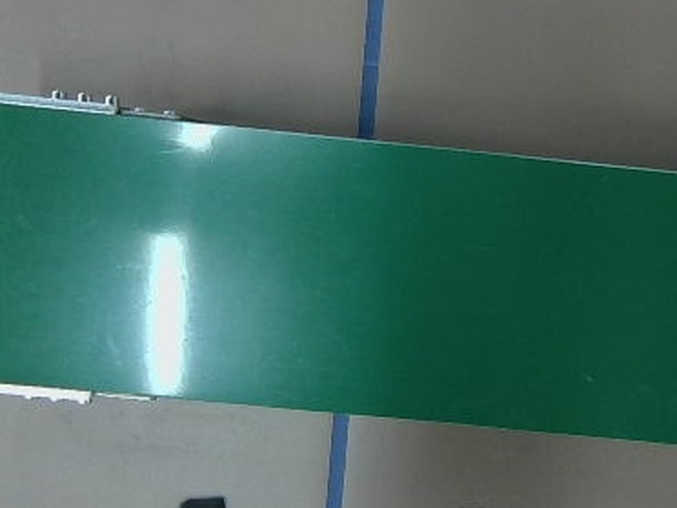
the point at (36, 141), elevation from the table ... 0.071 m
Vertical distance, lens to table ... 0.524 m
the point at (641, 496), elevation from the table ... 0.000 m
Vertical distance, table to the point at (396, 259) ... 0.072 m
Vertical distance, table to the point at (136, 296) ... 0.071 m
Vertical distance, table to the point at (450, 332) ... 0.072 m
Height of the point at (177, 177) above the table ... 0.071 m
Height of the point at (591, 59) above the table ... 0.000 m
